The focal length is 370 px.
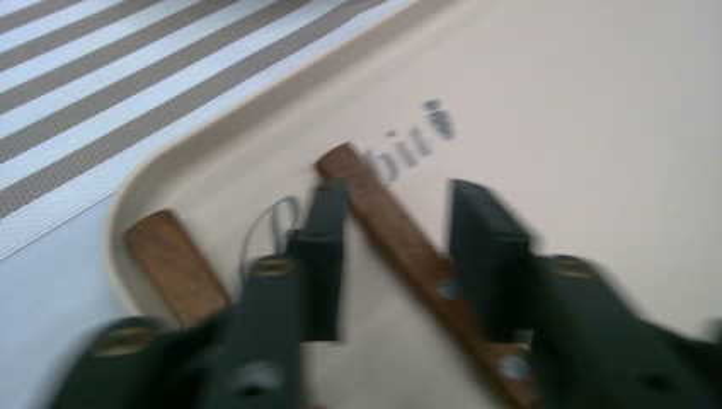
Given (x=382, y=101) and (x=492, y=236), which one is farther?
(x=382, y=101)

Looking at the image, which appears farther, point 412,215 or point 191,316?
point 412,215

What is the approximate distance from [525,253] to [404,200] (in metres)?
0.061

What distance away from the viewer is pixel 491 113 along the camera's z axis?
154mm

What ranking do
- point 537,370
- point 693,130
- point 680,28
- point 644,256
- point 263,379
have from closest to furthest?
point 263,379 → point 537,370 → point 644,256 → point 693,130 → point 680,28

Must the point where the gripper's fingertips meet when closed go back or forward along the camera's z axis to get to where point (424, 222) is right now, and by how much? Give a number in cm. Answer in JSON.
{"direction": "forward", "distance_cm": 2.0}

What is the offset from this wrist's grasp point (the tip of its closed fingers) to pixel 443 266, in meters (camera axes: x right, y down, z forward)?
(0.016, 0.017, 0.003)

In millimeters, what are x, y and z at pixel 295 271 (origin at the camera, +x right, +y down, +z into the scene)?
(-13, 13, 71)

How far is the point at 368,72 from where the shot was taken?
160 mm

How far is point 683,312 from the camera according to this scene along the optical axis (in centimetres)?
12.2

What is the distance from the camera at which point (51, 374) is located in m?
0.109

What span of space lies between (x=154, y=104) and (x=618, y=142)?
0.631 feet

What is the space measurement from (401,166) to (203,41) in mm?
109

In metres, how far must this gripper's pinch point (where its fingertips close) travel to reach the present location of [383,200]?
0.016

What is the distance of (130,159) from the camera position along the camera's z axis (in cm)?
14.1

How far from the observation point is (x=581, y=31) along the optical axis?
0.179 m

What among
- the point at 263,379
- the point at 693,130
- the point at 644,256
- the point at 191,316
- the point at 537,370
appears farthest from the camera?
the point at 693,130

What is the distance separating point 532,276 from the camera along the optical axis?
0.249 ft

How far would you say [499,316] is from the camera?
8.2cm

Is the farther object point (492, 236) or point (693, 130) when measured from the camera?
point (693, 130)

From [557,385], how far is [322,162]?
0.099 metres

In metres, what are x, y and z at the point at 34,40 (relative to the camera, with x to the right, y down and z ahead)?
(-0.145, -0.073, 0.164)

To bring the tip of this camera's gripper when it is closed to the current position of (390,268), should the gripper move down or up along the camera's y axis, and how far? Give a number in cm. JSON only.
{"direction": "down", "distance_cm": 1.9}

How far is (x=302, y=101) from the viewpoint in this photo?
0.150 m

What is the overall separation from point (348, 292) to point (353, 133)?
6.2cm

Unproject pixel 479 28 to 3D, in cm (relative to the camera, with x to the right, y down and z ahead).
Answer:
(5.7, -8.5, 17.6)

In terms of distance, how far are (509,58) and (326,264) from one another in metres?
0.143
